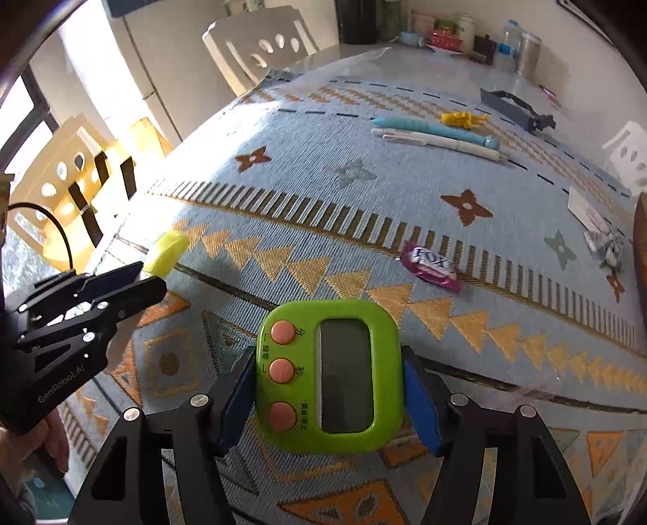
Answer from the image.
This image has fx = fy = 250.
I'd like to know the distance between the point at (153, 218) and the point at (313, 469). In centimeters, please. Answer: about 25 centimetres
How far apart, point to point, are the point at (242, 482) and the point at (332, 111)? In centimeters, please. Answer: about 35 centimetres
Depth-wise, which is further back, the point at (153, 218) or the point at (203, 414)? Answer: the point at (153, 218)
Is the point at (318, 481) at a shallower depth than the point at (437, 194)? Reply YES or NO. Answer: YES
